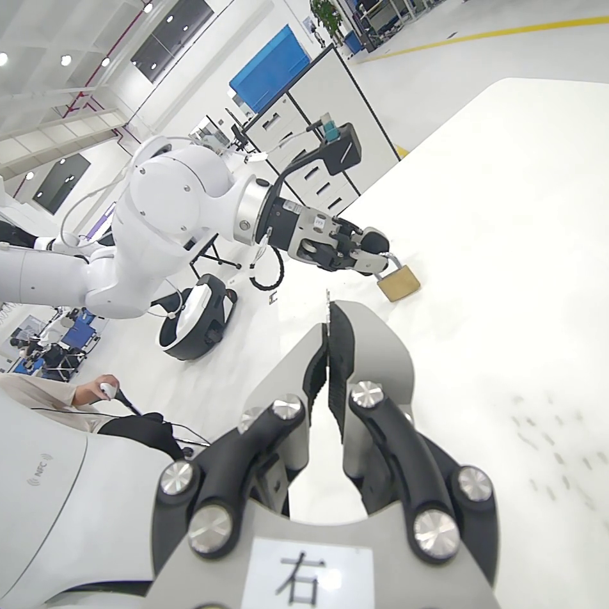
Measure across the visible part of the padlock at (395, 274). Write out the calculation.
True span ~ 4.0 cm
Endpoints: (379, 287), (406, 267)
Span in the image = sqrt((406 - 379)**2 + (287 - 267)**2) = 34 px
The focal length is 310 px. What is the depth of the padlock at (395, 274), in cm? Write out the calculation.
Distance = focal length * true span / span in the image = 310 * 4.0 / 34 = 36.5 cm
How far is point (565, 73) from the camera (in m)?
1.64
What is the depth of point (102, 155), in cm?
497.7
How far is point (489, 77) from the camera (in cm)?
212.7
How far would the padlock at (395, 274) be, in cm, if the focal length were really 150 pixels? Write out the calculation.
Distance = focal length * true span / span in the image = 150 * 4.0 / 34 = 17.6 cm
